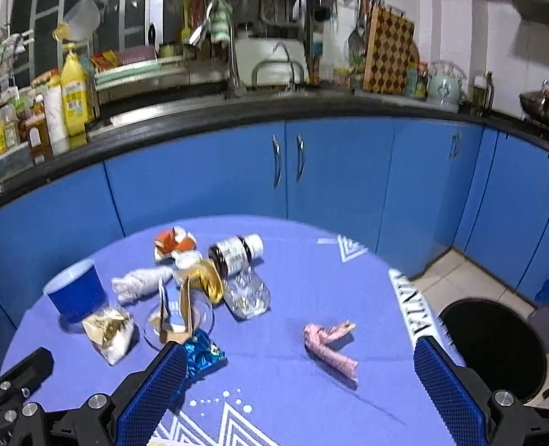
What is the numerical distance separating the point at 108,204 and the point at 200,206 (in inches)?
7.49

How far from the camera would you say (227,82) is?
883 mm

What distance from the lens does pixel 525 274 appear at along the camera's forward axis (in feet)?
3.092

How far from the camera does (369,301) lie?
0.315 meters

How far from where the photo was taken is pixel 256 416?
0.199 m

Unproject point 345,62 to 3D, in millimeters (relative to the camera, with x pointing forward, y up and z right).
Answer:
(1117, 750, 301)

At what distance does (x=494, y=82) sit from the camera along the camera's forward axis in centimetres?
121.7

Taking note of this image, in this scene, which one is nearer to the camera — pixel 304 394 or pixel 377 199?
pixel 304 394

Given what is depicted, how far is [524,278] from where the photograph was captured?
37.52 inches

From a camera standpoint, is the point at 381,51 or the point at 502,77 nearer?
the point at 381,51

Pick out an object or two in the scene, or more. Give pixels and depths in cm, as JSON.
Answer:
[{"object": "pink wrapper", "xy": [317, 342], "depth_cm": 24.3}, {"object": "round table", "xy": [346, 431], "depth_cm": 18.1}, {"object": "black bin", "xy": [493, 353], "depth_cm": 37.2}, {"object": "toppled bottle", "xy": [238, 250], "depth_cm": 35.6}]

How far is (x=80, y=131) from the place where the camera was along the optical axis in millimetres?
637

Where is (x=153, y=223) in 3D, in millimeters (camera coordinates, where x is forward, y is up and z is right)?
(531, 4, -244)

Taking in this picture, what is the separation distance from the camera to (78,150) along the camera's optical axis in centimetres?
40.6

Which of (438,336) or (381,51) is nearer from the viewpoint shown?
(438,336)

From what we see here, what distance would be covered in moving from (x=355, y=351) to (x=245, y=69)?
3.179ft

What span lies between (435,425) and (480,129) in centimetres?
131.9

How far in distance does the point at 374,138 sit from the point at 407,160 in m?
0.179
